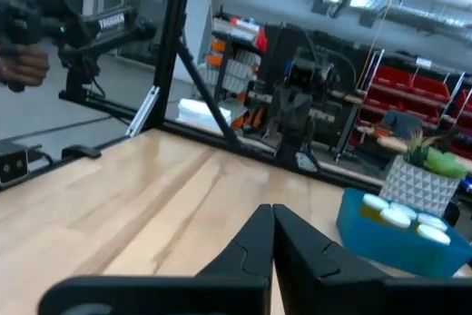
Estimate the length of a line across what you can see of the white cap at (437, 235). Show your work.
Physical size ≈ 4.7 cm
Edges: (418, 229), (449, 239)
Size in the image = √((449 - 418)² + (239 - 229)²) = 33 px
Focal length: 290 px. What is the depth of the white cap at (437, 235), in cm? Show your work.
Depth = focal length · physical size / size in the image = 290 · 4.7 / 33 = 41.3 cm
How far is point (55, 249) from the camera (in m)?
0.306
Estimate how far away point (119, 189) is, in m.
0.453
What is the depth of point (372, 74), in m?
3.619
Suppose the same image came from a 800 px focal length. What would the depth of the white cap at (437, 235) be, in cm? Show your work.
Depth = focal length · physical size / size in the image = 800 · 4.7 / 33 = 113.9 cm
